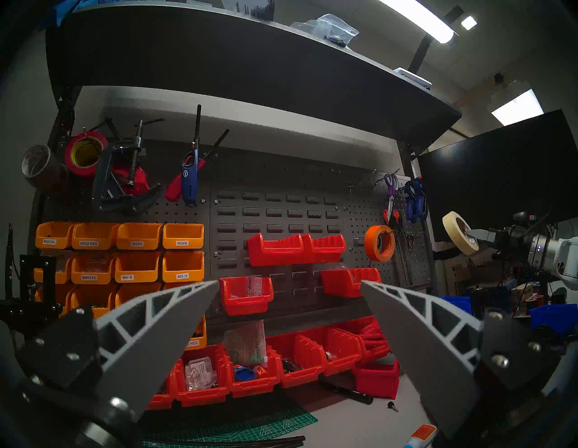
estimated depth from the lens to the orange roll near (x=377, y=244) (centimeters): 67.4
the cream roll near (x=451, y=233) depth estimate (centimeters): 47.9
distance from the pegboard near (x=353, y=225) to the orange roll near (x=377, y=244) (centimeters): 15.1
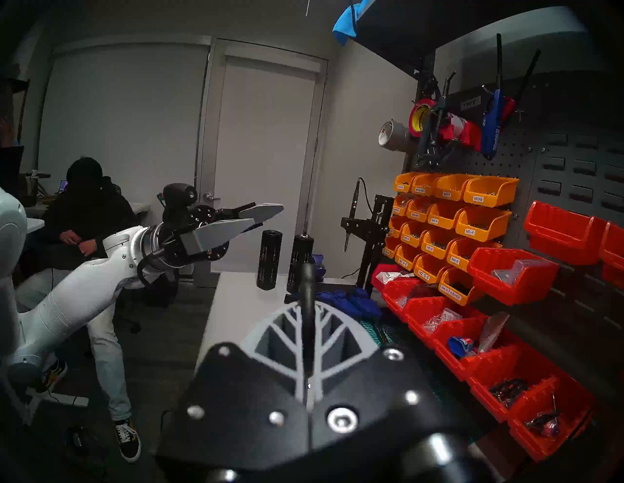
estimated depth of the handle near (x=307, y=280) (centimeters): 12.1
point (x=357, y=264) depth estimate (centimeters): 145.2
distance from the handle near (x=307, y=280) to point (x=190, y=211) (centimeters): 24.7
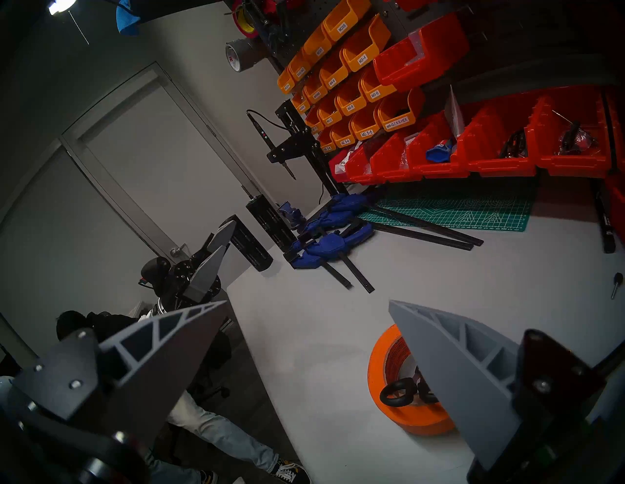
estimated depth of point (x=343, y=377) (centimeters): 32.2
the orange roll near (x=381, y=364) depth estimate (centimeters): 23.9
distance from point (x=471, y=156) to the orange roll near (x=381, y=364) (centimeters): 31.9
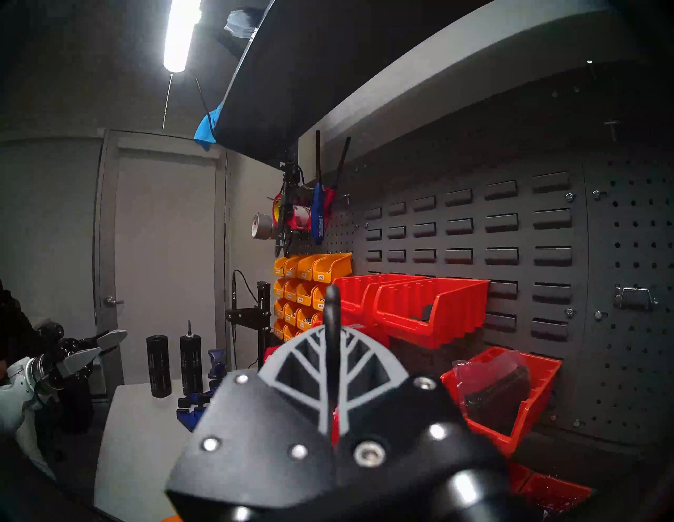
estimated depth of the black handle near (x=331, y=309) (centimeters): 11.3
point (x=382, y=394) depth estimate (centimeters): 7.1
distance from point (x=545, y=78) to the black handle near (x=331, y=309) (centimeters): 46.1
